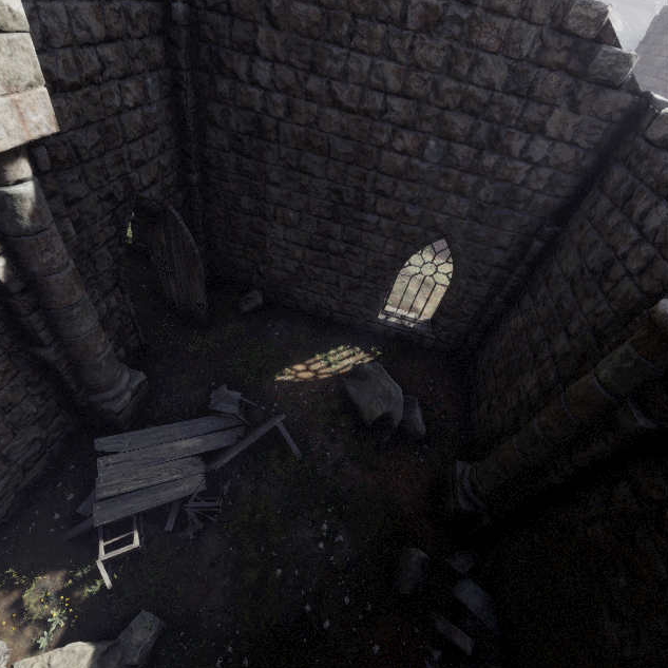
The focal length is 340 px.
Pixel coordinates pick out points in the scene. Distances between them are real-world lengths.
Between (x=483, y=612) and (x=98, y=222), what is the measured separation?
9834 millimetres

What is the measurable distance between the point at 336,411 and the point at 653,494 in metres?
5.91

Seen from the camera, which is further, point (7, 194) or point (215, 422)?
point (215, 422)

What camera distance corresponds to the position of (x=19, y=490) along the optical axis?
5.95 metres

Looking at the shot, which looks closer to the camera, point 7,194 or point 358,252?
point 7,194

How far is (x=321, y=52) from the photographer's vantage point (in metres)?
6.34

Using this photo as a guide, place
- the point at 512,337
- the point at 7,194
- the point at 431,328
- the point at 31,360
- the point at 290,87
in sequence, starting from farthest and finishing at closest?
the point at 431,328 > the point at 512,337 > the point at 290,87 > the point at 31,360 > the point at 7,194

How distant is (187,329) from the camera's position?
31.0 feet

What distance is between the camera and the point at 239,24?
631cm

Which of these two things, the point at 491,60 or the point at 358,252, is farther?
the point at 358,252

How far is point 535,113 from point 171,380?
964cm

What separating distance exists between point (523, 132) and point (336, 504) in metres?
8.35

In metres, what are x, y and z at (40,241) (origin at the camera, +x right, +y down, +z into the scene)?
(-3.90, -1.23, 4.47)

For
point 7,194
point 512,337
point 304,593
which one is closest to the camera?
point 7,194

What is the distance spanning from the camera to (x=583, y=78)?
5.89 m

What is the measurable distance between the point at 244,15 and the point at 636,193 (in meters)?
7.55

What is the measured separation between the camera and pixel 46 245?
455 cm

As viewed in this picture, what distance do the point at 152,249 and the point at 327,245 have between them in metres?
4.51

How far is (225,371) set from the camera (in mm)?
8756

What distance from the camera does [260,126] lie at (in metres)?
7.39

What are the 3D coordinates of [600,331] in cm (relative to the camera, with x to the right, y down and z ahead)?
(432, -3, 549)

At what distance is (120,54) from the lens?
18.1ft

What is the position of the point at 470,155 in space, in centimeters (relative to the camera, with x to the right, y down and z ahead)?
(281, -368, 701)
